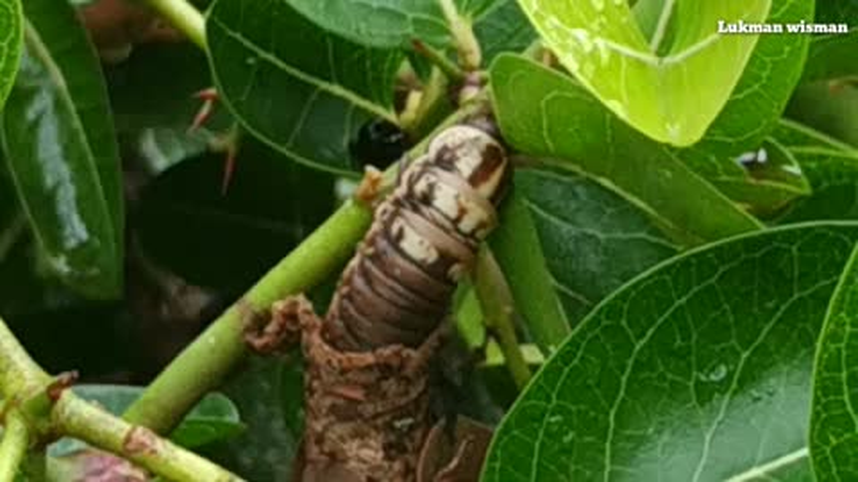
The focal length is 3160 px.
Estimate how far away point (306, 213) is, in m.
0.345
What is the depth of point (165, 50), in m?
0.347
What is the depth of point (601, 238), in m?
0.285
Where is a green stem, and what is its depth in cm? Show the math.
Pixel: (256, 300)
Opposite edges: (131, 422), (485, 100)
Apparent size = √((485 - 131)² + (422 - 100)²) = 479 px
Physical size ≈ 4.1 cm
Depth = focal length × physical size / apparent size = 3160 × 4.1 / 479 = 27.0 cm
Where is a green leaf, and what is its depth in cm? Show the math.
Pixel: (606, 152)
Opposite edges: (492, 77), (746, 231)
Apparent size = √((746 - 492)² + (231 - 77)²) = 297 px
Physical size ≈ 2.4 cm
Depth = focal length × physical size / apparent size = 3160 × 2.4 / 297 = 25.5 cm
